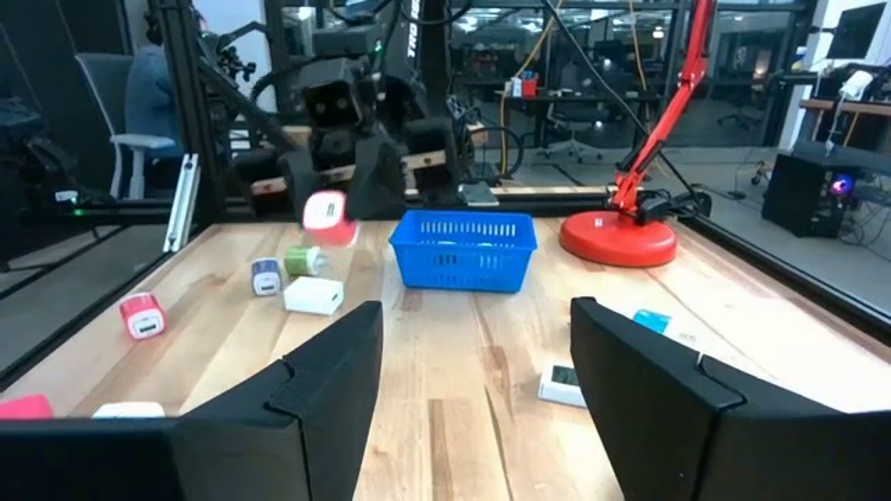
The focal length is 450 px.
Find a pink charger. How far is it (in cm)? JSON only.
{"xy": [329, 227], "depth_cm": 31.6}
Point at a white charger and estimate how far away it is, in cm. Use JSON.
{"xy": [313, 294], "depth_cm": 44.2}
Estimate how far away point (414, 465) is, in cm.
28.1
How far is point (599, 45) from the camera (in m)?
4.319
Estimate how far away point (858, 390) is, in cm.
34.2
